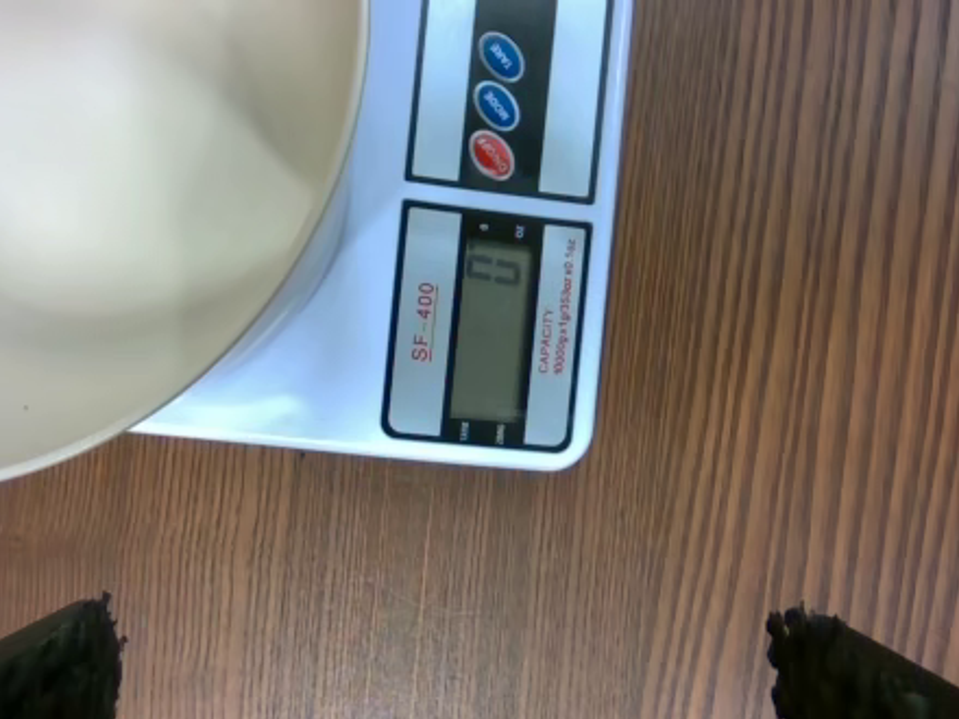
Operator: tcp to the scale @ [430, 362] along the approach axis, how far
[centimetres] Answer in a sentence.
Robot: The axial distance from the jaws to the scale is 11.5 cm.
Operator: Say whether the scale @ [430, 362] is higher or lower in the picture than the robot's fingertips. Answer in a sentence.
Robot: The scale @ [430, 362] is higher in the picture.
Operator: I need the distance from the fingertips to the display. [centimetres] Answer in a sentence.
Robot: The separation between the fingertips and the display measures 11.7 cm.
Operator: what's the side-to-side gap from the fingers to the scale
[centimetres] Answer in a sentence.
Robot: The left/right gap between the gripper fingers and the scale measures 0.9 cm left.
